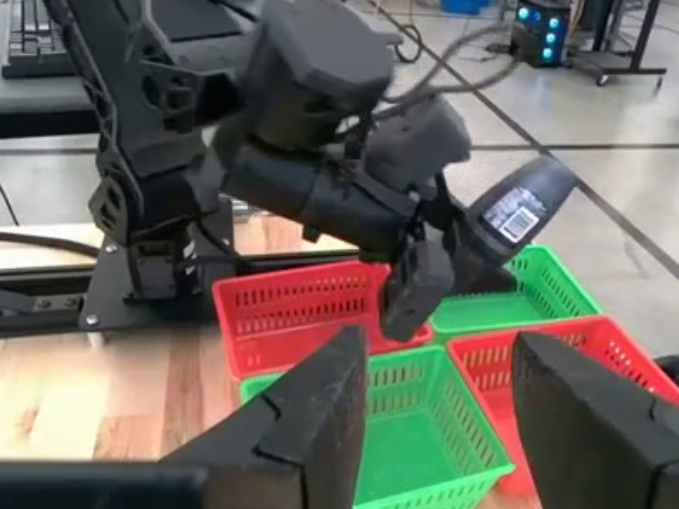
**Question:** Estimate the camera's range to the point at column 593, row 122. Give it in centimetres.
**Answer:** About 370.3 centimetres.

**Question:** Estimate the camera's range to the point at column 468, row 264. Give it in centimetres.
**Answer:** About 32.9 centimetres.

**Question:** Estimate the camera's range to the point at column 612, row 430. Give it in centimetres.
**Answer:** About 6.5 centimetres.

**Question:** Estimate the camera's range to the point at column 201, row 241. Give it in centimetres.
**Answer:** About 56.1 centimetres.

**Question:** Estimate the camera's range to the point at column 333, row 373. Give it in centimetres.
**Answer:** About 8.3 centimetres.

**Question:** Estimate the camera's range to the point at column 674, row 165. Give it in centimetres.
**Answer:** About 316.5 centimetres.

